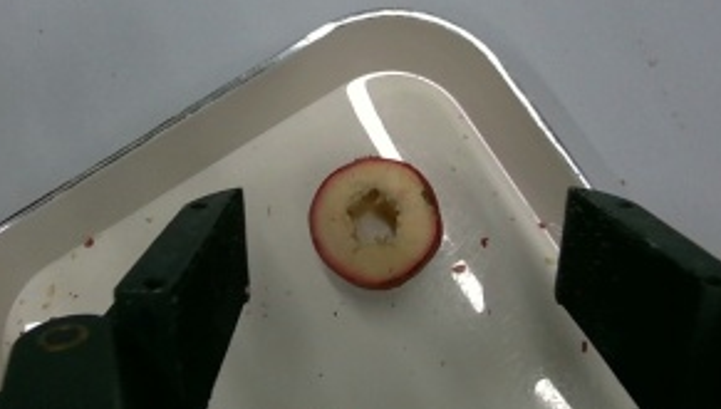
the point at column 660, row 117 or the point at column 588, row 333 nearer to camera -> The point at column 588, row 333 is nearer the lens.
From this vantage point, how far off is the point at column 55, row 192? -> The point at column 55, row 192 sits about 125 mm away.
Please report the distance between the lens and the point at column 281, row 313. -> I'd estimate 132 mm.
